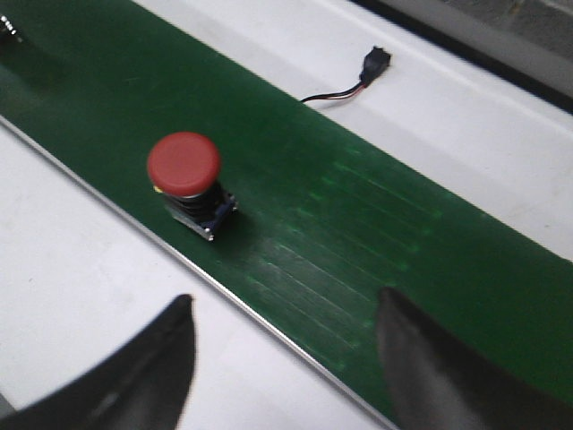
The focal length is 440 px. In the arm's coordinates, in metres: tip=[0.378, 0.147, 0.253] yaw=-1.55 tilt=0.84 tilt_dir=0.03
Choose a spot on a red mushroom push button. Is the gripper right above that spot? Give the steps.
Red mushroom push button: at (183, 161)
Going straight down, the gripper lands at: (300, 397)
Offset right in the picture: about -0.056 m
Offset up in the picture: about 0.101 m
Picture right, in the arm's axes = (cos(yaw), sin(yaw)) = (cos(-1.55), sin(-1.55)) = (0.021, -1.000)
Picture up, in the arm's axes = (-sin(yaw), cos(yaw)) = (1.000, 0.021)
Move = offset right * picture right + offset up * picture up = -0.056 * (0.021, -1.000) + 0.101 * (1.000, 0.021) = (0.100, 0.058) m
New position = tip + move = (0.378, 0.147) + (0.100, 0.058) = (0.478, 0.205) m
Length of the move = sqrt(0.100^2 + 0.058^2) = 0.116 m
Lined up (within 0.02 m)? 0.116 >= 0.02, so no
